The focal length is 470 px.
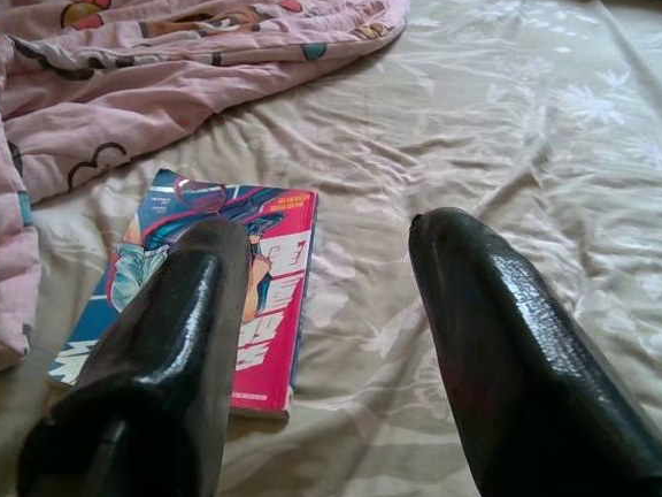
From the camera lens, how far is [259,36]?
551 mm

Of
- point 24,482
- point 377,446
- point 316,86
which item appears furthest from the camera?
point 316,86

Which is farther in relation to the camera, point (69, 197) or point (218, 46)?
point (218, 46)

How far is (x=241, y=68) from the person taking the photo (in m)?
0.525

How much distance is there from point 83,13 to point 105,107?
0.283 meters

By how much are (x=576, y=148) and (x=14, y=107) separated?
59.9 cm

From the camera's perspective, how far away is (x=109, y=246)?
1.200 feet

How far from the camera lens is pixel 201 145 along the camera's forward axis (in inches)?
18.91

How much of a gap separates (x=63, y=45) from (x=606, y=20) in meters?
0.860

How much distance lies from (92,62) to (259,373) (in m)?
0.394

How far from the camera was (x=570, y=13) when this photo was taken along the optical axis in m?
0.821

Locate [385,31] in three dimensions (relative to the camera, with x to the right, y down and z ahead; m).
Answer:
(0.077, -0.310, 0.649)

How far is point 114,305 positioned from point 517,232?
13.34 inches

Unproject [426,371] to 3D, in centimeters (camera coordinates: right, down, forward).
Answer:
(6.4, 8.3, 31.2)

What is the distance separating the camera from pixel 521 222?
426mm

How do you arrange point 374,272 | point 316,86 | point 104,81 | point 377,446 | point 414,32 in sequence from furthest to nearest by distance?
point 414,32, point 316,86, point 104,81, point 374,272, point 377,446

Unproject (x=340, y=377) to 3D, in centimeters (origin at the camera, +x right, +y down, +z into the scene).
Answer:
(0.5, 8.5, 30.1)

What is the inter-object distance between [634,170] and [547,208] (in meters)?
0.135

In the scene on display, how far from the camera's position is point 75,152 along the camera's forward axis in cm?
40.8

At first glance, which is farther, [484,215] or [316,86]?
[316,86]

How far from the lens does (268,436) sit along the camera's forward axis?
0.273 metres

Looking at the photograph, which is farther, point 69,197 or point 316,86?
point 316,86

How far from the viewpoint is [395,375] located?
0.308 m
